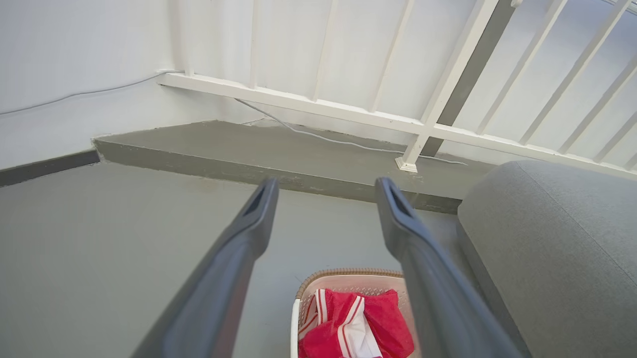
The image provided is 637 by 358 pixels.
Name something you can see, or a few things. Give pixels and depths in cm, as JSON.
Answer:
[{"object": "basket", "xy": [349, 278], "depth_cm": 44.8}, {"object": "seat", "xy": [557, 238], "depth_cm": 42.9}, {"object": "clothing", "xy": [358, 325], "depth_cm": 42.8}]

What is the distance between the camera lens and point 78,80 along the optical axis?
576 millimetres

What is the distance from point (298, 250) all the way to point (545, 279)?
1.679 feet

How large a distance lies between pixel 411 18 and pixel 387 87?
0.816ft

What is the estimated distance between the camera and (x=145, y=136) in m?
0.743

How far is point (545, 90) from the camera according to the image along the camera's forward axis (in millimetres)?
943

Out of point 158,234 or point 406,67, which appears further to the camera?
point 406,67

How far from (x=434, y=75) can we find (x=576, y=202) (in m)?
0.675

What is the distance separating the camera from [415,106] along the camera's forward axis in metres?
1.034

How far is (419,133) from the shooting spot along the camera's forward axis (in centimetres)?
82.4

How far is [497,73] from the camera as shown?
35.85 inches

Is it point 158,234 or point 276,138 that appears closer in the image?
point 158,234

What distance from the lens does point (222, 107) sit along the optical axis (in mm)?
901

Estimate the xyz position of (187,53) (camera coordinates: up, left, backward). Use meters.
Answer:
(0.335, 0.373, -0.685)

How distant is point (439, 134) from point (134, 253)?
0.931 meters

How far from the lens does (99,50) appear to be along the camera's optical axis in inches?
22.61

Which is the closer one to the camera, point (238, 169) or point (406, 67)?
point (238, 169)

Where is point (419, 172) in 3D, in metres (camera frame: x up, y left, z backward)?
(-0.009, -0.383, -0.911)
